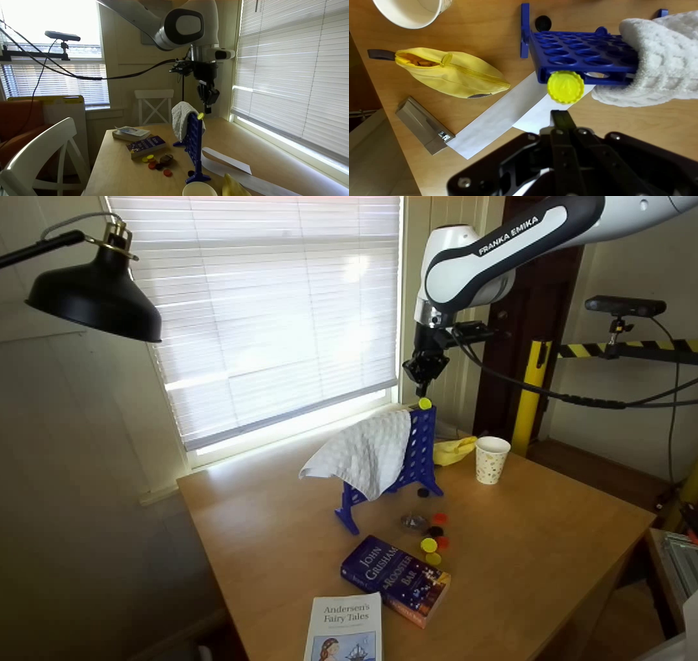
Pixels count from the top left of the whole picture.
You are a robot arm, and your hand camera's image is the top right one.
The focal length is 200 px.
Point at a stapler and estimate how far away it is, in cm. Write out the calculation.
Position in the image: (424, 123)
Opposite edges: (398, 105), (445, 147)
Apparent span = sqrt((445 - 398)^2 + (147 - 105)^2) = 63 px
Actual span ≈ 13.4 cm
Distance from the camera = focal length * actual span / apparent span = 200 * 13.4 / 63 = 42.5 cm
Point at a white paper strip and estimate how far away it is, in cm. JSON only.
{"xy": [501, 117], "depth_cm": 47.2}
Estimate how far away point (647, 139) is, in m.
0.528
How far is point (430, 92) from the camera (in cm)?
43.9
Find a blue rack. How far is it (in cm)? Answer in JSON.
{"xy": [580, 60], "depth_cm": 19.5}
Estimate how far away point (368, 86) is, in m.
1.232
